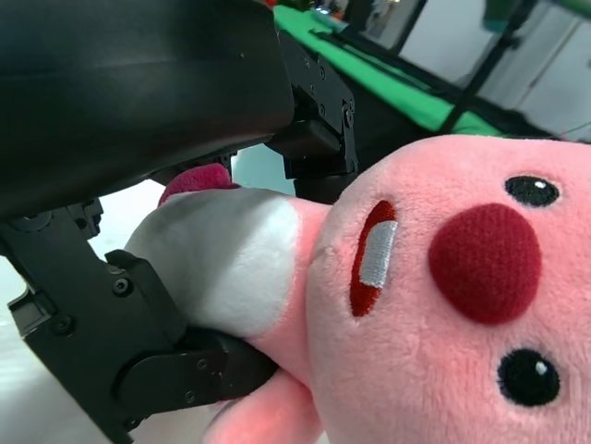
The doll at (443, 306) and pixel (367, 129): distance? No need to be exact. 69cm
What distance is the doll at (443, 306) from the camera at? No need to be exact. 7cm
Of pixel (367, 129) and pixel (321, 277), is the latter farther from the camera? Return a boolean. false
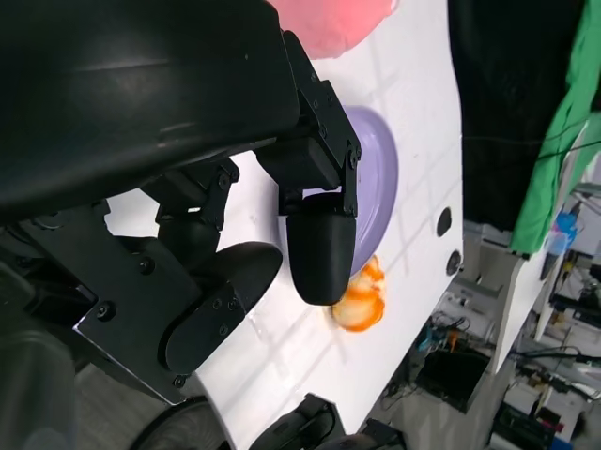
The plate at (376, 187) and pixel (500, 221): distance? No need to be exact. 70cm
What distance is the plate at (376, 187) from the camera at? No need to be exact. 48cm
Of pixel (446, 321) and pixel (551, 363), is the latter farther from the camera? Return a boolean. false
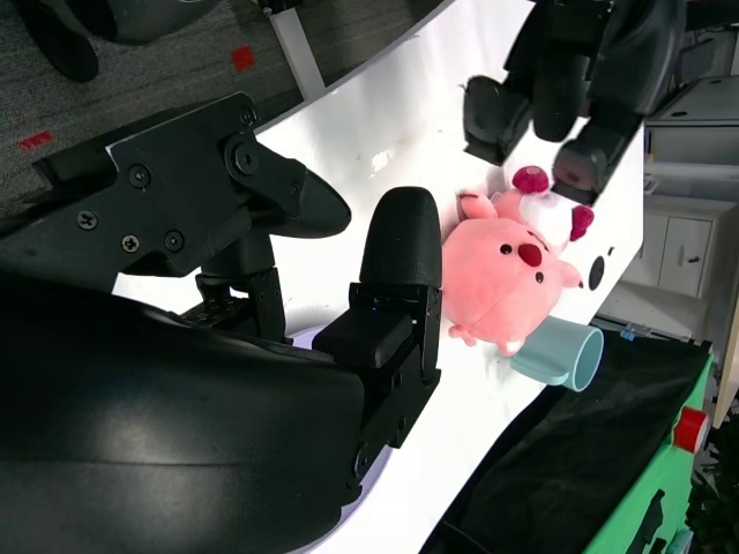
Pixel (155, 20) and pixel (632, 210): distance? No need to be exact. 79cm
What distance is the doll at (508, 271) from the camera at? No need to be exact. 39cm
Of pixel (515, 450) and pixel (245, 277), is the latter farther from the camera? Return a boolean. false
